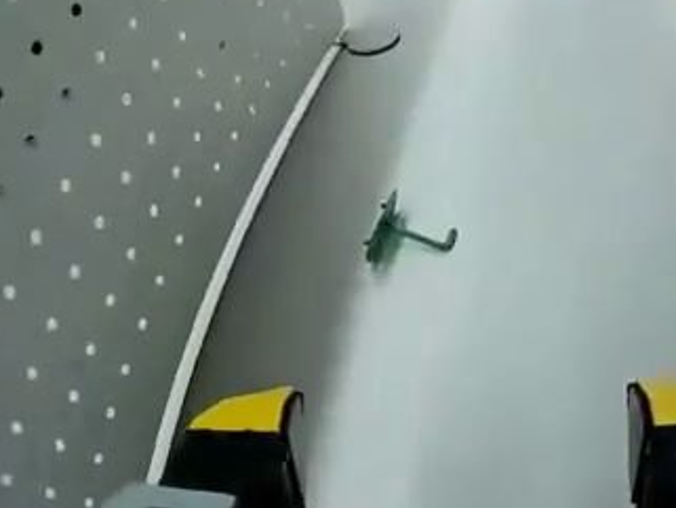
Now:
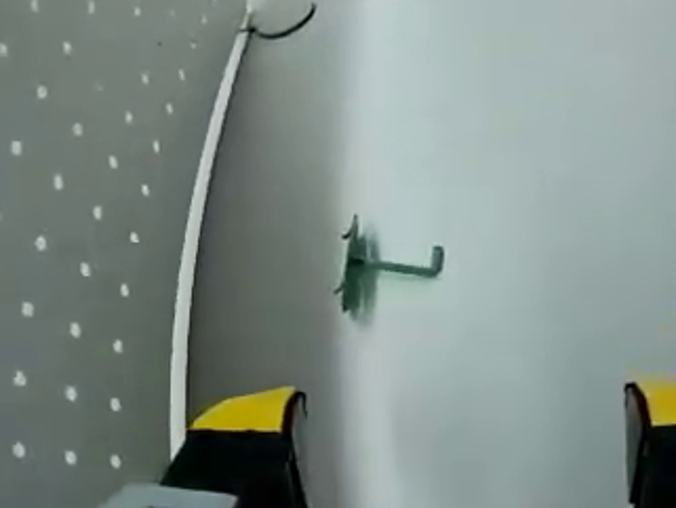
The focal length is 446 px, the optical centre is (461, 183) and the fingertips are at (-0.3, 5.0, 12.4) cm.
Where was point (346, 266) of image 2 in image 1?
[378, 226]
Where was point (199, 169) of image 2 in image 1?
[262, 170]
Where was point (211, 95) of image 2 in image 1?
[297, 92]
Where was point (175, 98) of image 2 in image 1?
[261, 97]
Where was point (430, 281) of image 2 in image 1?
[443, 254]
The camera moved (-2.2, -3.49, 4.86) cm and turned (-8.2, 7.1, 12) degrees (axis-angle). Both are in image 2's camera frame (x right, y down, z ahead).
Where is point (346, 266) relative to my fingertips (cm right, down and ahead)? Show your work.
Same point in image 1: (378, 226)
Lens distortion: small
With the camera's turn undone = (378, 226) rotated by (8.2, -7.1, -12) degrees = (325, 185)
Disparity in y = 185 - 266 = -81 px
Pixels from centre = 185 - 183 = 2 px
Depth = (focal length * move down - pixels from centre * move ahead) / disparity = (446 * (-3.49) - 2 * 4.86) / (-81) = (-1556.54 - 9.72) / (-81) = -1566.26 / (-81) = 19.3 cm
Right of the camera ~ -5.2 cm
Down from the camera ~ 3.8 cm
From the fingertips = (right, down, depth) - fingertips = (-5.2, 3.8, 19.3) - (-0.3, 5.0, 12.4) = (-4.9, -1.2, 6.9) cm
Would the fingertips close on that exact spot? no
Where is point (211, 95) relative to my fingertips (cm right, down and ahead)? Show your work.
Same point in image 1: (297, 92)
Lens distortion: too large to triangulate
Estimated depth ~ 25.4 cm
Right of the camera ~ -16.3 cm
Down from the camera ~ -5.7 cm
From the fingertips = (right, down, depth) - fingertips = (-16.3, -5.7, 25.4) - (-0.3, 5.0, 12.4) = (-16.0, -10.7, 13.0) cm
Would the fingertips close on that exact spot? no
